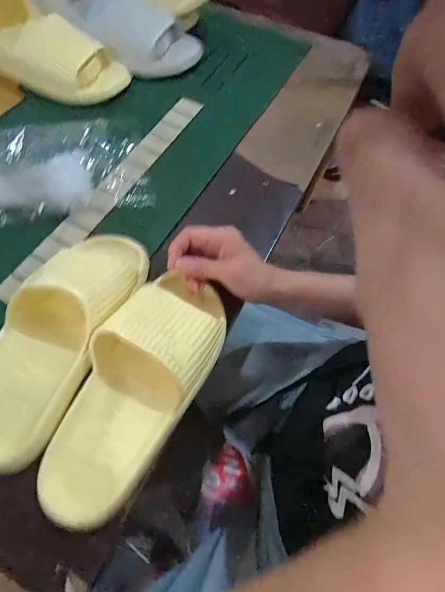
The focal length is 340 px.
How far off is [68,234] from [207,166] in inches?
7.75

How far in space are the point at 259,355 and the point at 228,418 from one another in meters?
0.097

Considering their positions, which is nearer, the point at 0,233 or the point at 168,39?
the point at 0,233

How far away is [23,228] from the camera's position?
0.394 metres

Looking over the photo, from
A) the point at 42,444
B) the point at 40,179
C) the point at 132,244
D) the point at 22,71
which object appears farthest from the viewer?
the point at 22,71

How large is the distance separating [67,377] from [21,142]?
0.338 meters

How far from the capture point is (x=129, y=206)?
1.388 ft

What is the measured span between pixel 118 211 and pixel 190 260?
155mm

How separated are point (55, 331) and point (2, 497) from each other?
0.151 metres

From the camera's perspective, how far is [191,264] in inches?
12.90

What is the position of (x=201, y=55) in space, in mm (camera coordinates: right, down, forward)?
(-37, -403, 569)

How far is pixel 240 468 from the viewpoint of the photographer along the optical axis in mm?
493

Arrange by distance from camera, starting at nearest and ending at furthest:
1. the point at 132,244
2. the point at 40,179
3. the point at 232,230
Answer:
the point at 232,230, the point at 132,244, the point at 40,179

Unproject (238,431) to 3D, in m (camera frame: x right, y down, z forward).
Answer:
(0.022, 0.191, 0.466)

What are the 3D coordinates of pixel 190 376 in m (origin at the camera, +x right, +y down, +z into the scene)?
(-0.028, 0.070, 0.288)

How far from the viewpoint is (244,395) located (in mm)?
453

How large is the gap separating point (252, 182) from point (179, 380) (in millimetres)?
296

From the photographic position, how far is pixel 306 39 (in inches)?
24.64

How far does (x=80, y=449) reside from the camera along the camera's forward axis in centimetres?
28.1

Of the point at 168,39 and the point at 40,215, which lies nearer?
the point at 40,215

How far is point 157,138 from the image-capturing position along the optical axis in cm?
48.2

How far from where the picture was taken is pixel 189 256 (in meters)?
0.330

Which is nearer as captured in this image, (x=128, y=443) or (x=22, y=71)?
(x=128, y=443)
